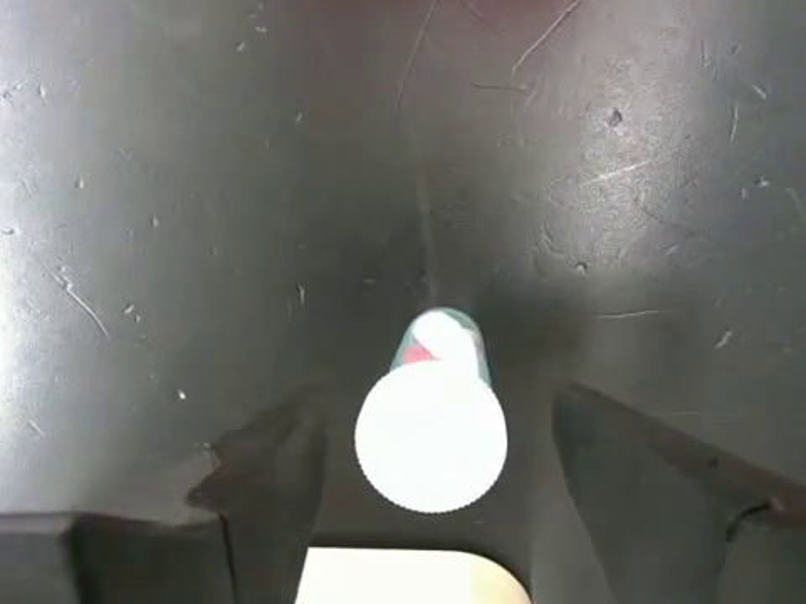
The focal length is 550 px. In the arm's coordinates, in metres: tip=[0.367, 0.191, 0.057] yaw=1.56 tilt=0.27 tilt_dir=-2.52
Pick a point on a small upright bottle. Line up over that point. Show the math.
Small upright bottle: pixel (430, 440)
Where the gripper would land: (444, 401)
Error right in the image ≈ -0.002 m
Error up in the image ≈ -0.004 m
Image right, in the arm's axes = (cos(yaw), sin(yaw)) = (cos(1.56), sin(1.56)) = (0.011, 1.000)
Image up, in the arm's axes = (-sin(yaw), cos(yaw)) = (-1.000, 0.011)
Move = error right · image right + error up · image up = -0.002 · (0.011, 1.000) + (-0.004) · (-1.000, 0.011) = (0.004, -0.002) m
Goal = tip + move = (0.367, 0.191) + (0.004, -0.002) = (0.371, 0.189) m
Distance to move = √(0.004² + (-0.002)²) = 0.004 m
Lined up before moving (within 0.02 m)? 0.004 < 0.02, so yes
